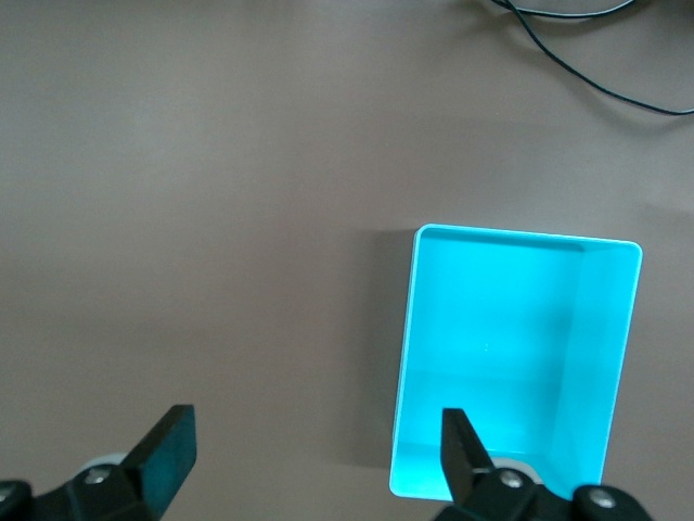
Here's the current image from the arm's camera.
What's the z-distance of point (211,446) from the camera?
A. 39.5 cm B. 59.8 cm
B
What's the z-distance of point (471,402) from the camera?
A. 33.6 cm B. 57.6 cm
B
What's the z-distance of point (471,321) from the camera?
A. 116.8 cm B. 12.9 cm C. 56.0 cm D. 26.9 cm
C
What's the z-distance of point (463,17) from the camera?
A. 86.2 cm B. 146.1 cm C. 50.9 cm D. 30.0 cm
C
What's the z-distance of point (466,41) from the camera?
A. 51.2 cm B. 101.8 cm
A
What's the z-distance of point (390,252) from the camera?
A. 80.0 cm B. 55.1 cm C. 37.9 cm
B
